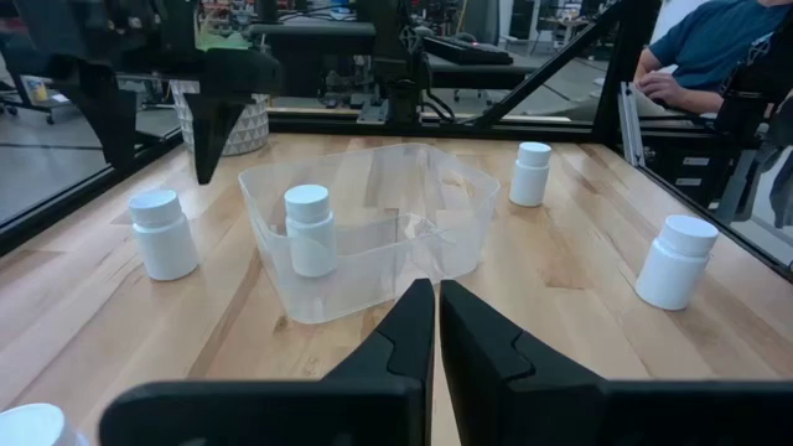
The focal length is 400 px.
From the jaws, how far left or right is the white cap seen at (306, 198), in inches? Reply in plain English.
Best guess: 3.3 inches left.
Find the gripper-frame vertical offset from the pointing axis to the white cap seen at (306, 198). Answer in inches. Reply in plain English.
Move the gripper 1.2 inches down.
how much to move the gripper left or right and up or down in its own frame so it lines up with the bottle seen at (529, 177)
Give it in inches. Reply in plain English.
It's 5.6 inches right and 2.0 inches down in the gripper's frame.
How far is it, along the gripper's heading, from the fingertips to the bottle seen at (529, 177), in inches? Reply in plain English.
Something like 14.7 inches.
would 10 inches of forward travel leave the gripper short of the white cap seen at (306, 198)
no
